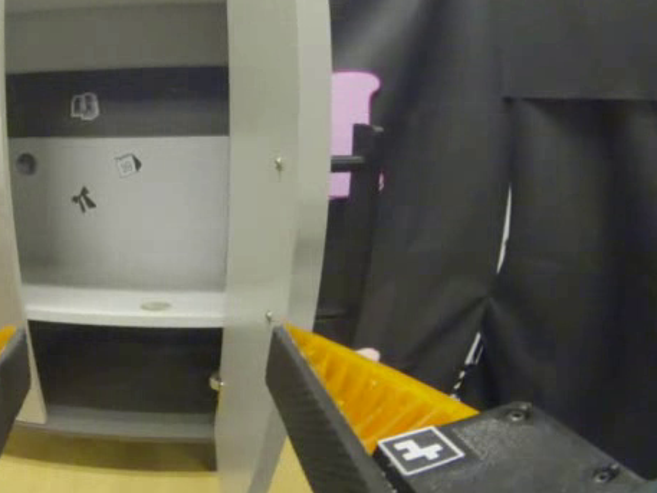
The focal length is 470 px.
Give the depth of the surface at (429, 411) relative to the camera. (in cm)
Answer: About 10.4 cm.
camera to the surface at (199, 20) distance pls
(in cm)
Answer: About 53.0 cm.
what's the real distance the surface at (174, 190) to the surface at (154, 153)
(in cm)
Answer: About 6.7 cm.
How far is the surface at (429, 411) located from the surface at (161, 147)? (in cm)
Answer: About 57.6 cm.
Tell me how far it is between the surface at (200, 269) and the surface at (199, 20). (in cm)
Answer: About 40.8 cm.
I want to know how far the surface at (200, 269) is from the camera. (in cm)
Answer: About 66.5 cm.
Tell me the distance from the camera to the surface at (174, 190). (in cm)
Answer: About 60.9 cm.
